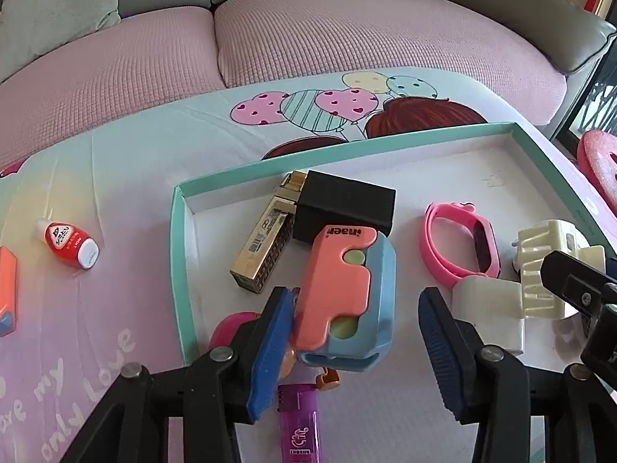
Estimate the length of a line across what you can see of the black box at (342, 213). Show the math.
True size ≈ 5.0 cm
Endpoints: (297, 204), (392, 223)
Size in the image = √((392 - 297)² + (223 - 204)²) = 97 px
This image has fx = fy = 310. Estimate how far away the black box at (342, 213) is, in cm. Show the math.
Depth = focal length × true size / size in the image = 310 × 5.0 / 97 = 16.0 cm
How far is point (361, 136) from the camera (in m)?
0.27
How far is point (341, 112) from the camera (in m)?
0.28
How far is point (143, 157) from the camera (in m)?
0.22
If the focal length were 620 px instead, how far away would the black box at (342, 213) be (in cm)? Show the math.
Depth = focal length × true size / size in the image = 620 × 5.0 / 97 = 32.0 cm
